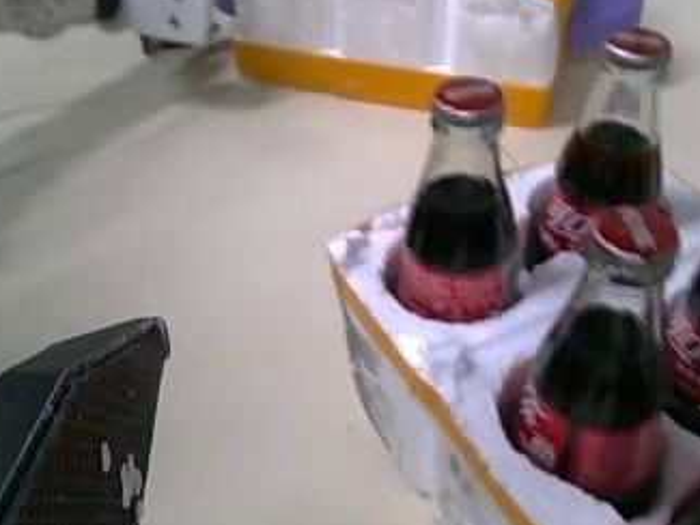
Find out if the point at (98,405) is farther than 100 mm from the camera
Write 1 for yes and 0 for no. 0
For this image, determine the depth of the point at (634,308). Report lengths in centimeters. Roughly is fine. Approximately 27 cm.
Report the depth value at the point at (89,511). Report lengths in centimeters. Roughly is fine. Approximately 7 cm.
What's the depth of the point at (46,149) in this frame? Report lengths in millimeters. 618 mm from the camera.
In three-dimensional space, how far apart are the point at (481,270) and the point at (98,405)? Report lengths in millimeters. I get 283 mm.
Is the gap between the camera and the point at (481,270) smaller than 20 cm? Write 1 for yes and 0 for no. 0
